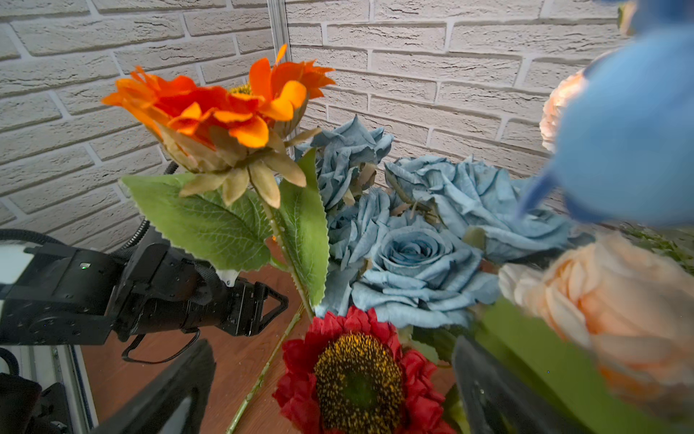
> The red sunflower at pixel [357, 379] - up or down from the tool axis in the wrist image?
down
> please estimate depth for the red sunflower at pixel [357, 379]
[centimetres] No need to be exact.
14 cm
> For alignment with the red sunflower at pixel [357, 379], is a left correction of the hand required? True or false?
false
